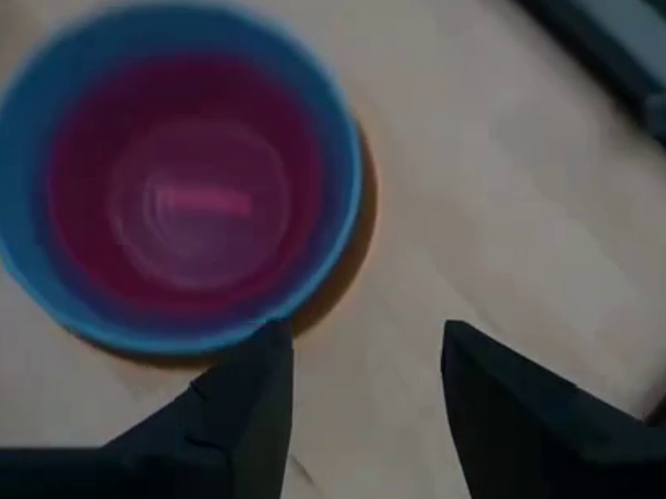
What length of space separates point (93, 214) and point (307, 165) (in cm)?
10.5

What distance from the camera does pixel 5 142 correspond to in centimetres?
20.8

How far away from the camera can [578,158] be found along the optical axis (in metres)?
0.351

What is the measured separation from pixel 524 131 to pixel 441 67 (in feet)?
0.224

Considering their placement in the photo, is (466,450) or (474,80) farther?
(474,80)

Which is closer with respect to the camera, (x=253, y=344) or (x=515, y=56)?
(x=253, y=344)

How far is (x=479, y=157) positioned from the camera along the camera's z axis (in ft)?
1.112

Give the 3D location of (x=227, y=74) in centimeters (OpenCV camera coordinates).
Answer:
(-5.2, -8.6, 25.7)

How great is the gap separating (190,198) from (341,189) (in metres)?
0.090

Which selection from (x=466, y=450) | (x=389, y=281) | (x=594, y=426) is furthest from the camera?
(x=389, y=281)

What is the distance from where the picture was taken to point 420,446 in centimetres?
28.8

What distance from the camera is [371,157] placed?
323mm

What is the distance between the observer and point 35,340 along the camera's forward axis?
0.269 meters

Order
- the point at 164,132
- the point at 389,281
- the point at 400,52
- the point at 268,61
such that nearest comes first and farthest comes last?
the point at 268,61, the point at 164,132, the point at 389,281, the point at 400,52

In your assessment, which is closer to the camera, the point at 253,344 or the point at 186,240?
the point at 253,344

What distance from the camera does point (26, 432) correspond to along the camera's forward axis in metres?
0.258

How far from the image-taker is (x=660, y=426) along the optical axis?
30.2 cm

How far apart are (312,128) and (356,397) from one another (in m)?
0.146

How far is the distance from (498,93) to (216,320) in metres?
0.242

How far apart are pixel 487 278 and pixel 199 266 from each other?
0.169 m

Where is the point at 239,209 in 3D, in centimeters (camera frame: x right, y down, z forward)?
(-4.9, -2.1, 27.5)

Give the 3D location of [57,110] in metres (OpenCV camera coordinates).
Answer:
(-0.121, -0.061, 0.225)

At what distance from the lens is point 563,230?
336mm
